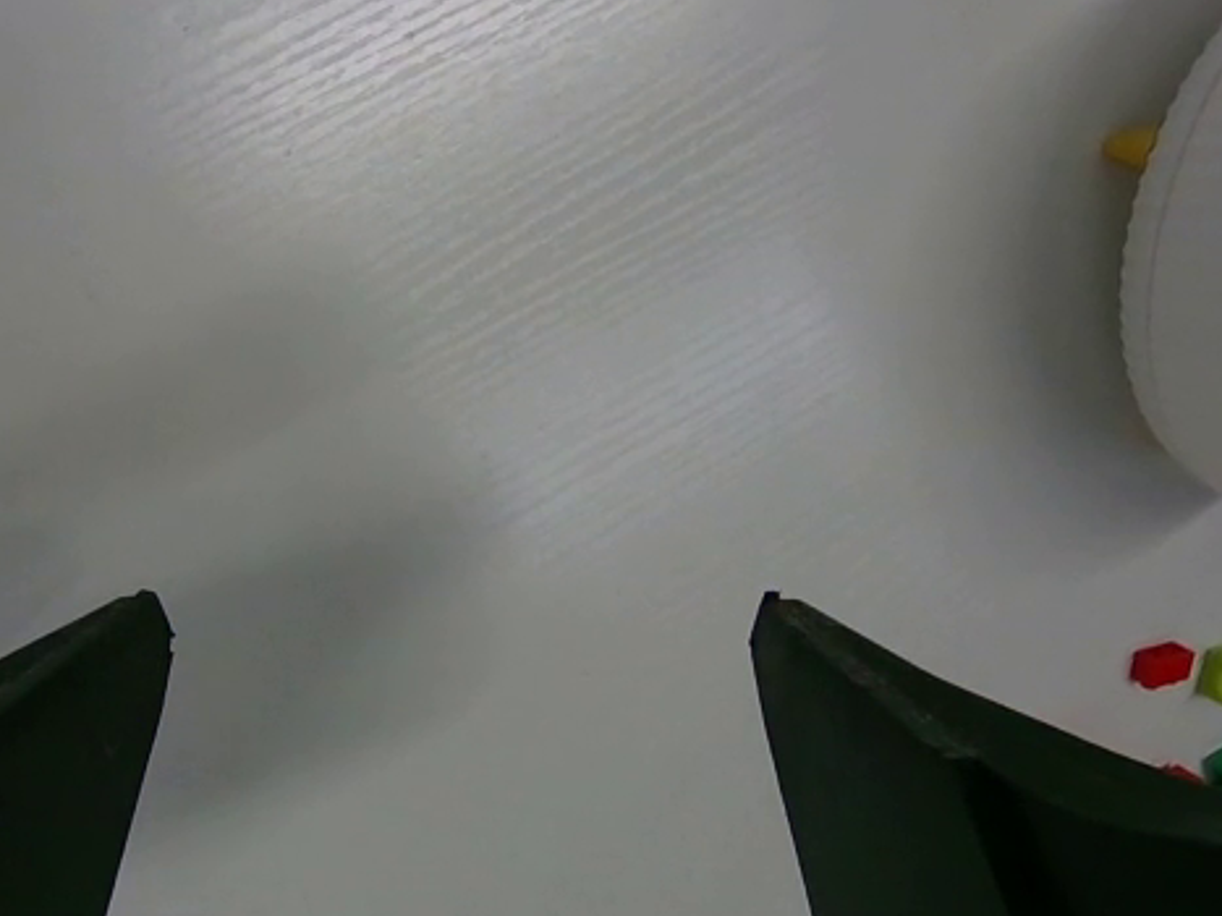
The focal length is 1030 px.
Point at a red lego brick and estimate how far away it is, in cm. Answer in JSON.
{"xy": [1163, 663], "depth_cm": 30.5}
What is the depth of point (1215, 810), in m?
0.071
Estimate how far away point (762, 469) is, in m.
0.235
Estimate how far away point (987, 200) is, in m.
0.232
